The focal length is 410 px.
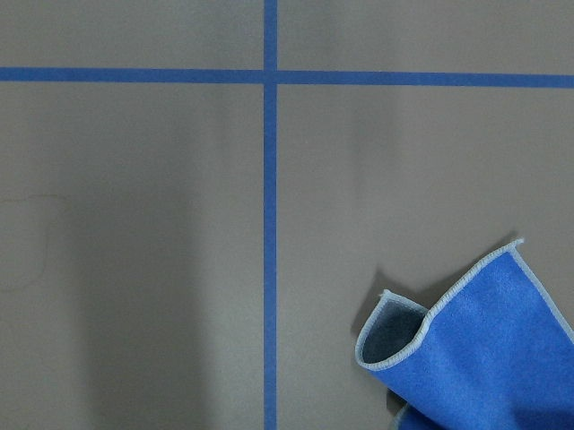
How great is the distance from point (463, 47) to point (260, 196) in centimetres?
19.5

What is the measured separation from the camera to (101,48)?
0.306 meters

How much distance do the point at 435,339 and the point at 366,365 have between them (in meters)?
0.056

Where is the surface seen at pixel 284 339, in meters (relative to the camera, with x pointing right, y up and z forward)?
(-0.003, -0.100, 0.329)

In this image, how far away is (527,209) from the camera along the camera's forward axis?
33.3cm

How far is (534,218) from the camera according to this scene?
0.334 metres

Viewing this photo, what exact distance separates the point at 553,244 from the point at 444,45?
18.3 cm

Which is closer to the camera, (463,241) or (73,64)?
(73,64)

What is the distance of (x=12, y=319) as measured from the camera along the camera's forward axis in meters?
0.317

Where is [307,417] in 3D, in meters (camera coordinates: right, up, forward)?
(0.015, -0.165, 0.335)

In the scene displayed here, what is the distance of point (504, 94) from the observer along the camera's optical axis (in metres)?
0.325

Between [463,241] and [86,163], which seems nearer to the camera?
[86,163]

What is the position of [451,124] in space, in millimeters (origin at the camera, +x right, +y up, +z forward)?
(128, 70, 324)

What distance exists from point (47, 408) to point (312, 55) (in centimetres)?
34.2

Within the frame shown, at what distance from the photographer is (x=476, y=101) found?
12.77 inches

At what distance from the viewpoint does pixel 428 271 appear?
1.093 ft

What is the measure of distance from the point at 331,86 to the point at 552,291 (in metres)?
0.245

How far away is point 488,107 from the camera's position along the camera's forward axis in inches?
12.80

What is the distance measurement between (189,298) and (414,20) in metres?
0.276

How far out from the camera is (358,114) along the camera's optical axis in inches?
12.60
